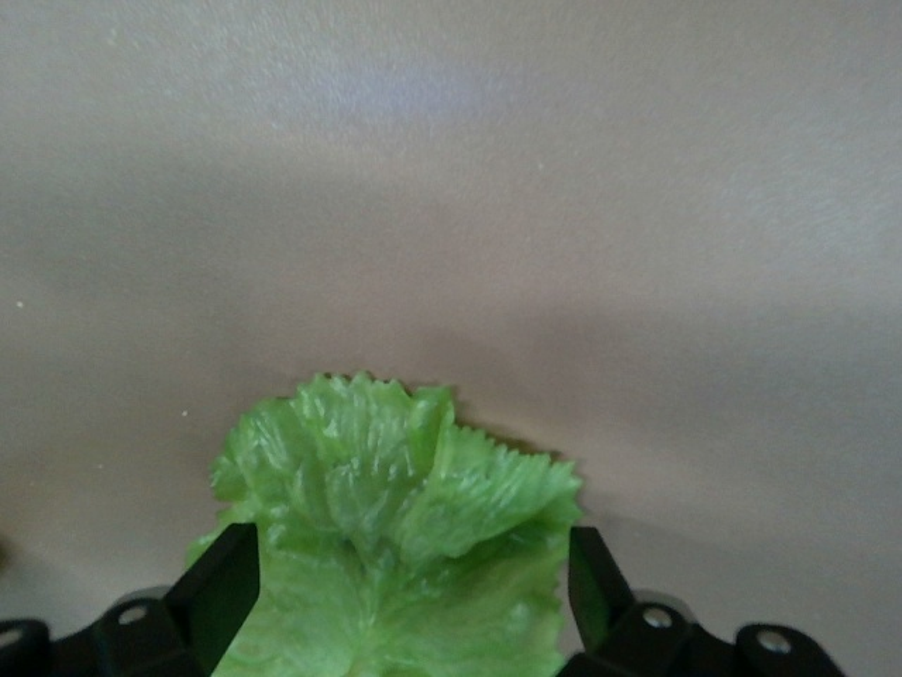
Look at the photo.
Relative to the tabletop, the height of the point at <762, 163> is 0 cm.
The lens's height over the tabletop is 14 cm.
